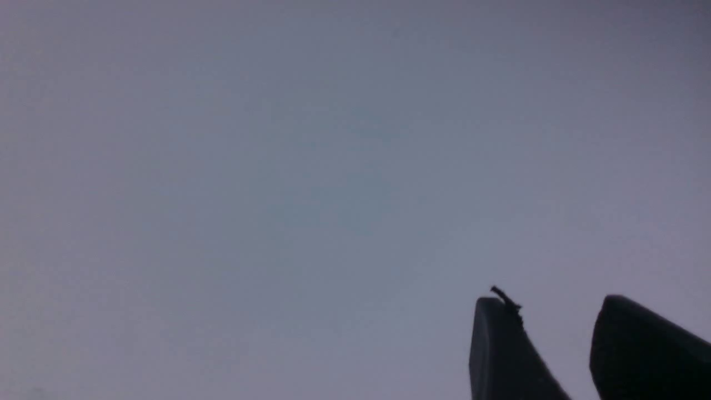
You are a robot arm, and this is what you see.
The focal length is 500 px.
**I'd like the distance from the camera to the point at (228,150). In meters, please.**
Looks like 0.362 m.

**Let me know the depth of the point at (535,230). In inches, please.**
About 14.7 in from the camera.

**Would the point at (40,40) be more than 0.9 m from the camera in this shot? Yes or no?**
no

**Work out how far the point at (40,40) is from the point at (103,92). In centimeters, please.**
They're about 6.1 cm apart.

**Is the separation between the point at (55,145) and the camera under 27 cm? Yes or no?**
no

